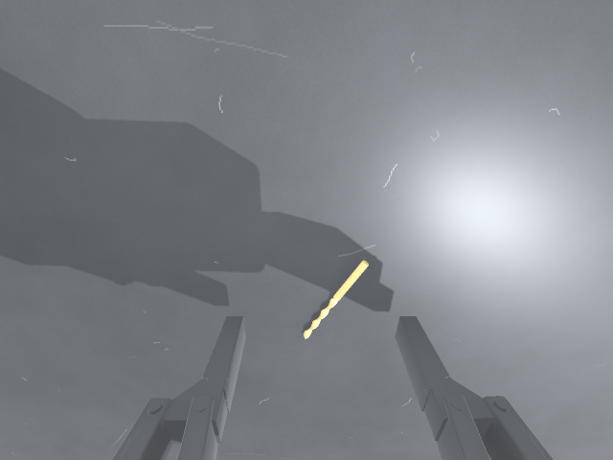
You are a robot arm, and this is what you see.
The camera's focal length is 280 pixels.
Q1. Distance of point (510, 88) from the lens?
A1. 3.8 inches

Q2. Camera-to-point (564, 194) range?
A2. 4.5 inches

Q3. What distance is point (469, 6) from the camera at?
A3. 3.4 inches

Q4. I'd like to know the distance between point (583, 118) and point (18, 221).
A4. 9.2 inches

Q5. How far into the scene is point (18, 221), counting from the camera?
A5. 5.0 inches

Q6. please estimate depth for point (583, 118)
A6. 4.0 inches

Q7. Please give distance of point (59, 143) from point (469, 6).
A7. 6.0 inches

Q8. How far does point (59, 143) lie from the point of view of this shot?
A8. 4.3 inches

